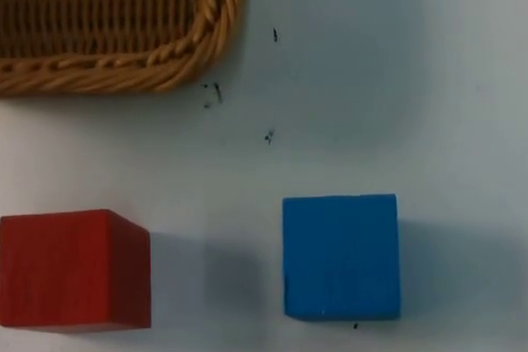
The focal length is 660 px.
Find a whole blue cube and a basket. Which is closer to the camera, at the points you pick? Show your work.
Whole blue cube: pixel (340, 239), depth ≈ 28.0 cm
Basket: pixel (51, 36), depth ≈ 35.6 cm
Depths: 28.0 < 35.6
Answer: whole blue cube
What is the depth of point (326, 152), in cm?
33.9
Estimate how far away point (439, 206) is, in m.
0.329
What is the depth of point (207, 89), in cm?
35.1
